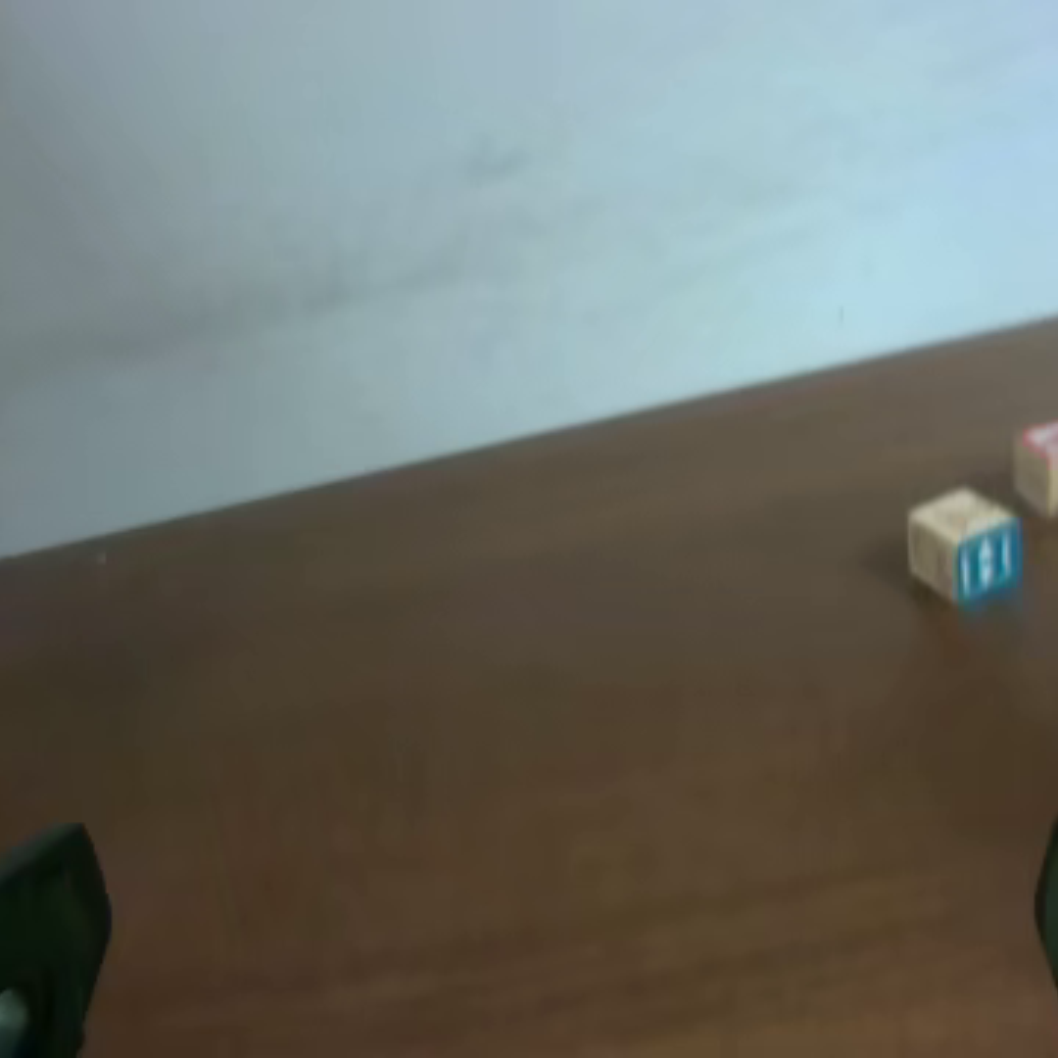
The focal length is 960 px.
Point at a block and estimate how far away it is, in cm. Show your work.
Location: (965, 530)
Opposite edges: (965, 489), (965, 601)
Span in the image = 601 - 489 = 112 px
Physical span ≈ 4.7 cm
Depth = focal length · physical span / span in the image = 960 · 4.7 / 112 = 40.3 cm
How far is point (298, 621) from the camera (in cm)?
50.3
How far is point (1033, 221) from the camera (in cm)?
57.1
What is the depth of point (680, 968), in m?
0.28
